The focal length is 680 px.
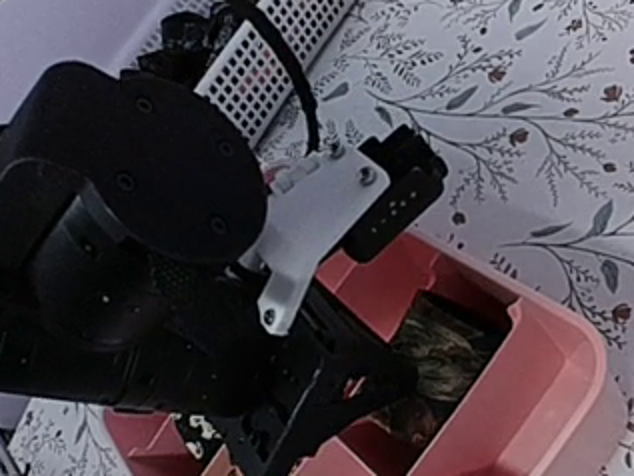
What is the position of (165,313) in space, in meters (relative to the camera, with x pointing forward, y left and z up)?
(0.182, 0.042, -0.020)

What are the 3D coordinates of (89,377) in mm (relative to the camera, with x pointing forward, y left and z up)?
(218, 77, -45)

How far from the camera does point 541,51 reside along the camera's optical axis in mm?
500

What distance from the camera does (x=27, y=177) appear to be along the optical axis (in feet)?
0.50

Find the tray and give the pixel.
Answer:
(575, 379)

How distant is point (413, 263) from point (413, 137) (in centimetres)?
18.6

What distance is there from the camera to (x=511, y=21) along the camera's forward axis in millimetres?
543

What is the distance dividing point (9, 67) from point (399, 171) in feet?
2.04

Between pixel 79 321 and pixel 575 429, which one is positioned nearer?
pixel 79 321

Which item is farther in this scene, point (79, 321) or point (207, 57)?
point (207, 57)

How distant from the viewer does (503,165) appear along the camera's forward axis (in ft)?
1.53

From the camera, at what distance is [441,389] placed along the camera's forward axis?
0.33m

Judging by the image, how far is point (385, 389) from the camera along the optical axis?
0.31 meters

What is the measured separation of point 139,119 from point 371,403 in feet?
0.60

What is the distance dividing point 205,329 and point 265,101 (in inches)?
17.61

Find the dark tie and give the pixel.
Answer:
[455, 339]

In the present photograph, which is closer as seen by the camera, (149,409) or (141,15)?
(149,409)

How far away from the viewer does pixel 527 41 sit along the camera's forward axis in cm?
51.6

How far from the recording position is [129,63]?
0.78 metres
